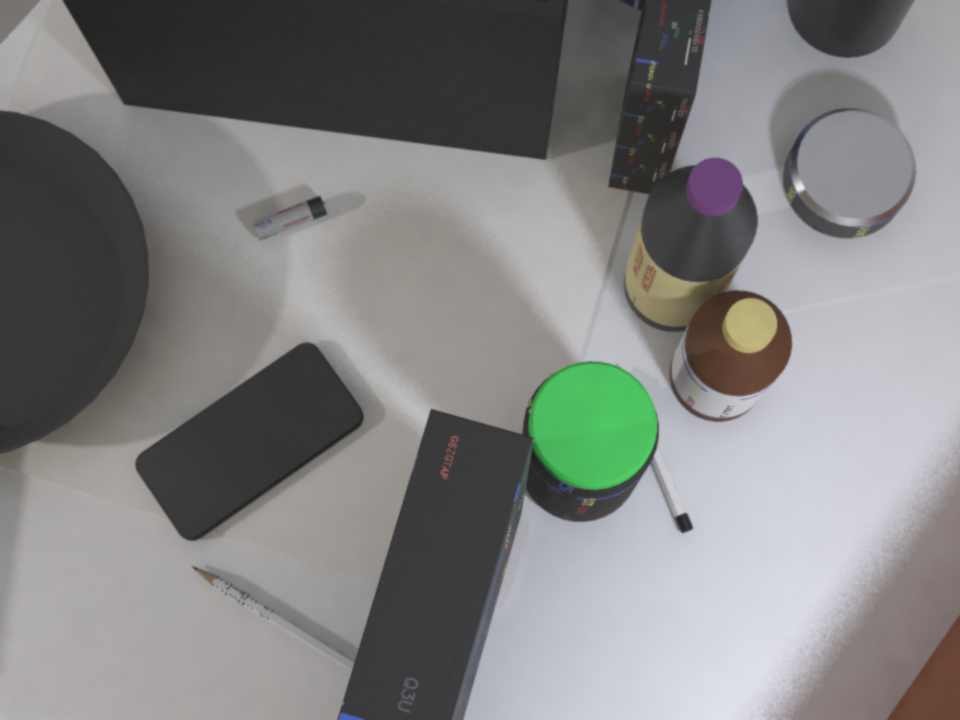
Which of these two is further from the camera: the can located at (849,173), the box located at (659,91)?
The can.
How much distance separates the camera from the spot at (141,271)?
Around 99.7 cm.
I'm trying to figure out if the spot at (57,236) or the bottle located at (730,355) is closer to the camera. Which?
The bottle located at (730,355).
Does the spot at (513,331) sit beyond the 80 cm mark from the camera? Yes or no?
Yes.
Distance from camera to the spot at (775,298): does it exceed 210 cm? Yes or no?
No.
